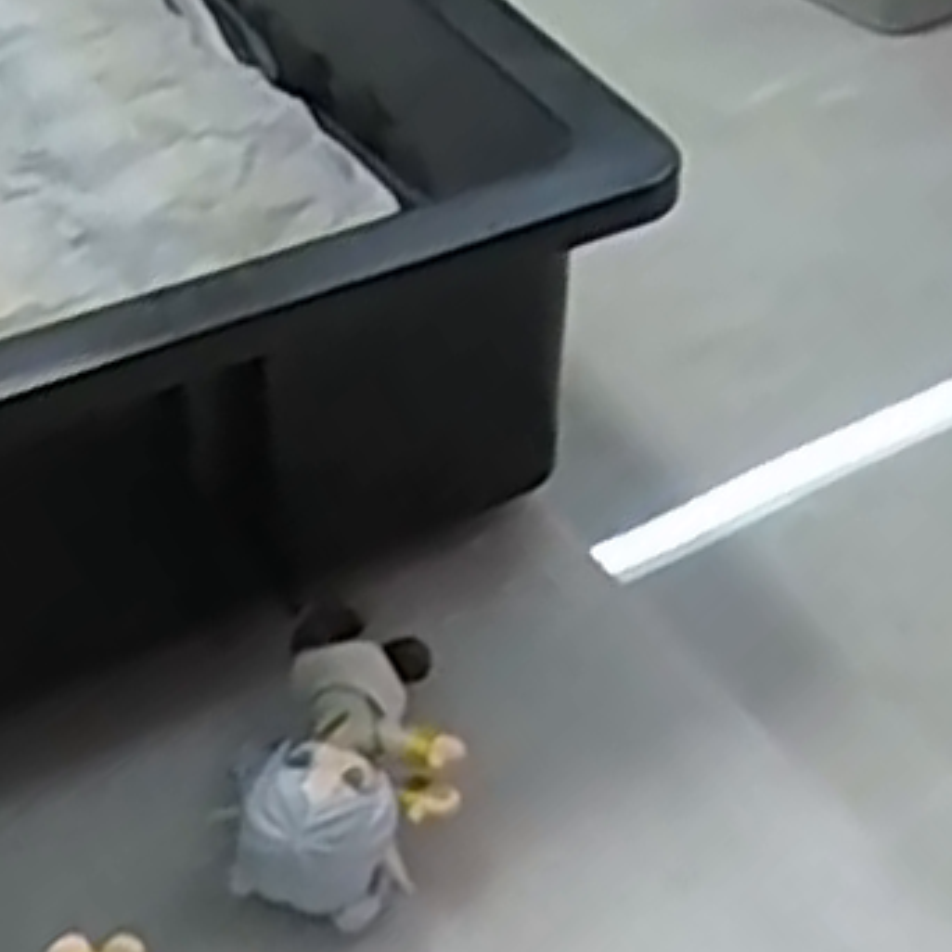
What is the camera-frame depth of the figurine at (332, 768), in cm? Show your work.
Opposite edges: (411, 634), (306, 917)
True span across the view ≈ 5.6 cm
Span in the image = sqrt((411 - 306)^2 + (917 - 634)^2) = 302 px
Focal length ≈ 1830 px
Depth = focal length * true span / span in the image = 1830 * 5.6 / 302 = 33.9 cm
